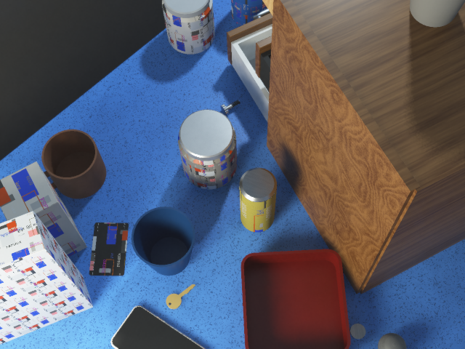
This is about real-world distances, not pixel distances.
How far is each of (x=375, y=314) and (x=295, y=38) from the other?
0.457 meters

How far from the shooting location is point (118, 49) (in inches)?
60.65

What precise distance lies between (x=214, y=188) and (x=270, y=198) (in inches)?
6.34

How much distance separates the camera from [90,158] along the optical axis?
1170 mm

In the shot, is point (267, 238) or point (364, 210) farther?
point (267, 238)

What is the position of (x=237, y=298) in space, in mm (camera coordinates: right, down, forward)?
(7, 186, 1073)

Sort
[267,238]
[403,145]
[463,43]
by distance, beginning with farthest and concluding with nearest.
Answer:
[267,238], [463,43], [403,145]

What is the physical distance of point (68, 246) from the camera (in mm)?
1074

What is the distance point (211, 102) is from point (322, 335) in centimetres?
42.9

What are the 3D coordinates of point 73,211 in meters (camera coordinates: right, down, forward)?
(-0.253, 0.058, 1.137)

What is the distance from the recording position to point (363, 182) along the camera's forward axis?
2.707 feet

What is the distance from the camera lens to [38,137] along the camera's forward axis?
119.3 centimetres

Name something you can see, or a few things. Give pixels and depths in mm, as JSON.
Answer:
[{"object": "card", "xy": [109, 249], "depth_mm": 1109}, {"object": "coin", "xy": [357, 331], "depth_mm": 1046}]

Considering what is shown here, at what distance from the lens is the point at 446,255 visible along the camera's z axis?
1.093 metres

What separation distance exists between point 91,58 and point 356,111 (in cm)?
86.9

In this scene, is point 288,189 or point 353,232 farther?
point 288,189

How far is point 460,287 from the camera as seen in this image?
1072 mm

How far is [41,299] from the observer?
0.959 m
